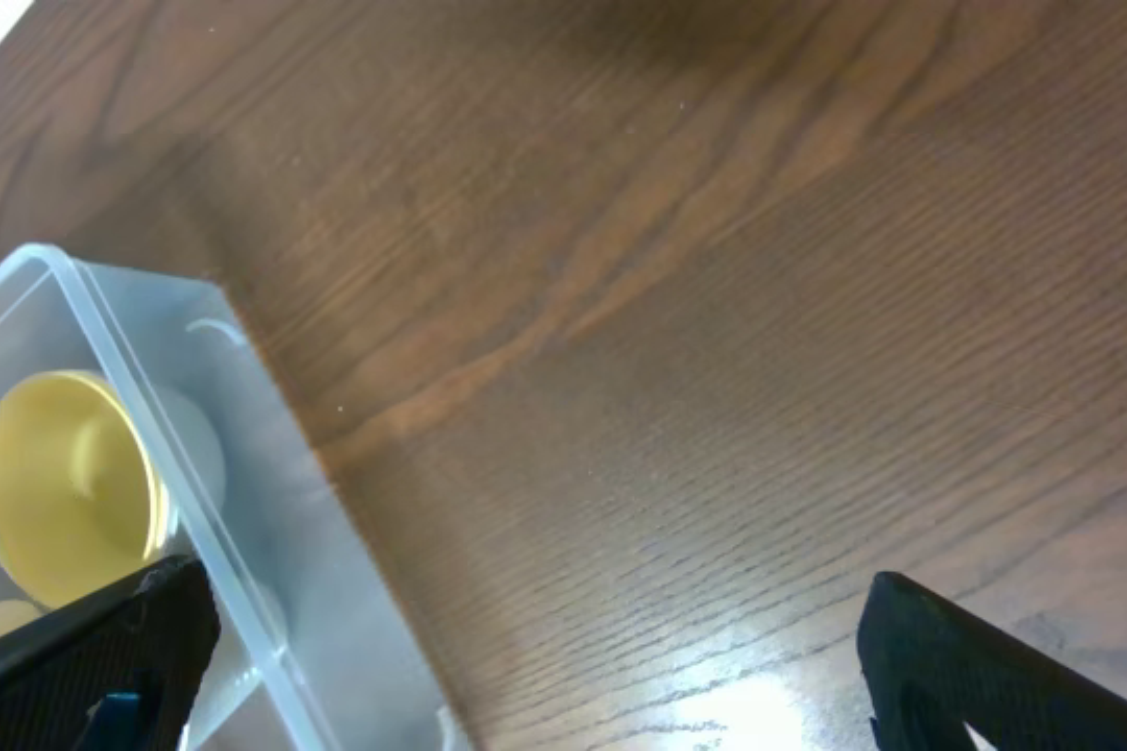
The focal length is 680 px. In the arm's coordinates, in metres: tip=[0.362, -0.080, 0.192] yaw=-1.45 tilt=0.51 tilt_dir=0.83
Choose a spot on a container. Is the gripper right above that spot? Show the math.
Container: pixel (264, 491)
Spot straight below the gripper: (694, 434)
Gap right in the picture ≈ -0.225 m
Gap up in the picture ≈ -0.043 m
Picture right, in the arm's axes = (cos(yaw), sin(yaw)) = (cos(-1.45), sin(-1.45)) = (0.121, -0.993)
Picture up, in the arm's axes = (-sin(yaw), cos(yaw)) = (0.993, 0.121)
Move = gap right × picture right + gap up × picture up = -0.225 × (0.121, -0.993) + (-0.043) × (0.993, 0.121) = (-0.070, 0.218) m
Goal = tip + move = (0.362, -0.080) + (-0.070, 0.218) = (0.292, 0.138) m
Distance to move = √((-0.070)² + 0.218²) = 0.229 m
Lined up (within 0.02 m)? 0.229 ≥ 0.02, so no
